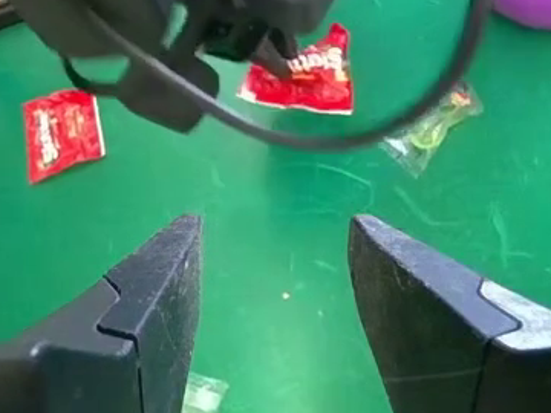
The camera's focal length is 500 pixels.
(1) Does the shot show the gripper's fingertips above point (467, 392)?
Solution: Yes.
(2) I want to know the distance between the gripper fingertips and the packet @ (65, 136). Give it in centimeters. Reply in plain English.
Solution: The packet @ (65, 136) sits 37.4 cm from the gripper's fingertips.
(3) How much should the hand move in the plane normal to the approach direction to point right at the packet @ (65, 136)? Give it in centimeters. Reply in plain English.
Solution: In the tool frame, pointing the fingers straight at the packet @ (65, 136) calls for a shift of 16.6 cm left and 8.2 cm down.
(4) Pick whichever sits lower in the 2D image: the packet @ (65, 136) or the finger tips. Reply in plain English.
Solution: In the 2D image, the finger tips appear lower than the packet @ (65, 136).
